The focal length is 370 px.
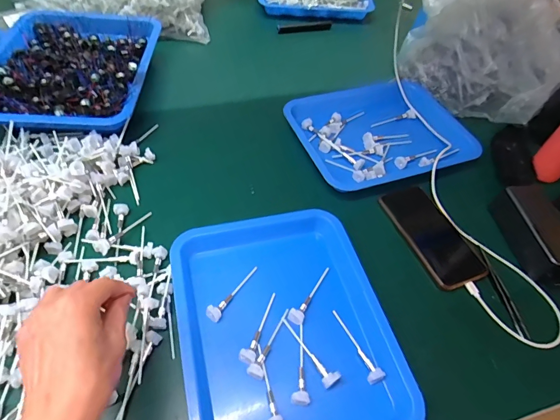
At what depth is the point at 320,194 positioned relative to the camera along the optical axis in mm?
570

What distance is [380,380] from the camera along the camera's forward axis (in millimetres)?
386

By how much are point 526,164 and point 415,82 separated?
0.834 feet

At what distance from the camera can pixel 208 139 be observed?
634mm

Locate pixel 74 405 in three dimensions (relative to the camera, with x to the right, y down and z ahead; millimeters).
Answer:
(-133, 127, 228)

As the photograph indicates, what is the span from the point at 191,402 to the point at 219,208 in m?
0.29

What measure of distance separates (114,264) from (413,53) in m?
0.70

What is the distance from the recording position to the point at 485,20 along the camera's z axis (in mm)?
675

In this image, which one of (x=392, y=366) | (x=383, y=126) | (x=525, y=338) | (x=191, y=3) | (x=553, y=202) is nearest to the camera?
(x=392, y=366)

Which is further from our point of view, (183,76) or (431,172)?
(183,76)

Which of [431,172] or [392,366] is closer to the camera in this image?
[392,366]

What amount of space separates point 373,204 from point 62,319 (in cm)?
43.0

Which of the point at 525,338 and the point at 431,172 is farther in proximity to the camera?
the point at 431,172

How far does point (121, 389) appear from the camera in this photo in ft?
1.18

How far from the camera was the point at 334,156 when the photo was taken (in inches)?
24.14

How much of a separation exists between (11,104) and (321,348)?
1.869ft

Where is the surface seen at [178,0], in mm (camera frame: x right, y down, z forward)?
(-219, -445, 801)

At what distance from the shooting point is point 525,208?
0.52m

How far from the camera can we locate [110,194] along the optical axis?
527 millimetres

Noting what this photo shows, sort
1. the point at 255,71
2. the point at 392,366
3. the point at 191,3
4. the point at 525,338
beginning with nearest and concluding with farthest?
the point at 392,366 < the point at 525,338 < the point at 191,3 < the point at 255,71

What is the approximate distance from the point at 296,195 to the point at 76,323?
0.38 m

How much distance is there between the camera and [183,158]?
597 millimetres

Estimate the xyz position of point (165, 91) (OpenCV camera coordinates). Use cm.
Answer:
(-26.0, -26.6, 84.0)
